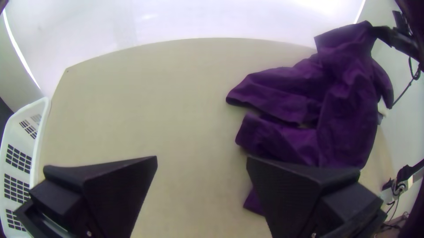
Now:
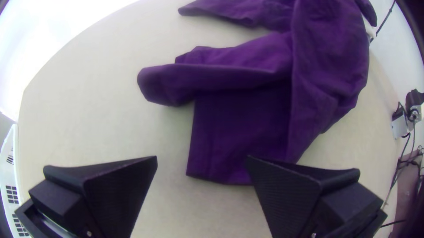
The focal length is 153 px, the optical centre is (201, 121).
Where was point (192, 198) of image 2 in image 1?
[241, 221]
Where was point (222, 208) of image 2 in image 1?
[257, 230]
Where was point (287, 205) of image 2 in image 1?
on the gripper
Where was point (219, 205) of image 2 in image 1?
[256, 228]
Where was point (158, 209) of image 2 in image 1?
[216, 225]
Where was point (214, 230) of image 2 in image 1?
out of view
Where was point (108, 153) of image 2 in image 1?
[182, 177]
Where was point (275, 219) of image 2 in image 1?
on the gripper
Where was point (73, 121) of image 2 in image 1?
[143, 136]
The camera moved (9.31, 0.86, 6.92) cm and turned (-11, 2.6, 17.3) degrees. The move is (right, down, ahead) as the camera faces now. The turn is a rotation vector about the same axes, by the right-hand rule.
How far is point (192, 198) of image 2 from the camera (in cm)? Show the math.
Same point in image 1: (241, 221)
Lens distortion: too large to triangulate
Estimated depth: about 13.7 cm
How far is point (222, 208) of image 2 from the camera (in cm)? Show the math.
Same point in image 1: (257, 230)
Lens distortion: too large to triangulate
Estimated depth: about 13.2 cm
